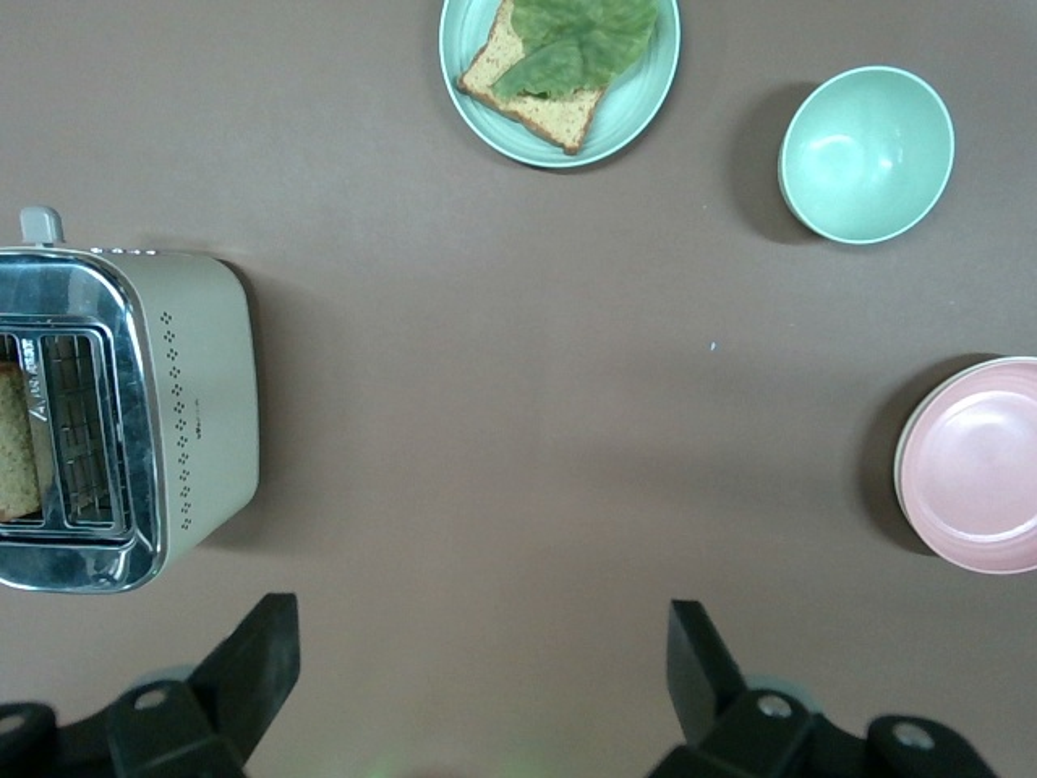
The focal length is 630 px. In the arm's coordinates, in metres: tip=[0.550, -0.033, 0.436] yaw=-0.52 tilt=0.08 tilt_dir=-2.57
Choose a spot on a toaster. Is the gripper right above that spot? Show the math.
Toaster: at (127, 341)
Spot straight below the gripper: (530, 388)
Error right in the image: about -0.268 m
Error up in the image: about 0.062 m
Image right, in the arm's axes = (cos(yaw), sin(yaw)) = (cos(-0.52), sin(-0.52)) = (0.868, -0.497)
Image up, in the arm's axes = (-sin(yaw), cos(yaw)) = (0.497, 0.868)
Move = error right * image right + error up * image up = -0.268 * (0.868, -0.497) + 0.062 * (0.497, 0.868) = (-0.202, 0.187) m
Goal = tip + move = (0.550, -0.033) + (-0.202, 0.187) = (0.348, 0.154) m
Distance to move = sqrt((-0.202)^2 + 0.187^2) = 0.275 m
Lined up (within 0.02 m)? 0.275 >= 0.02, so no
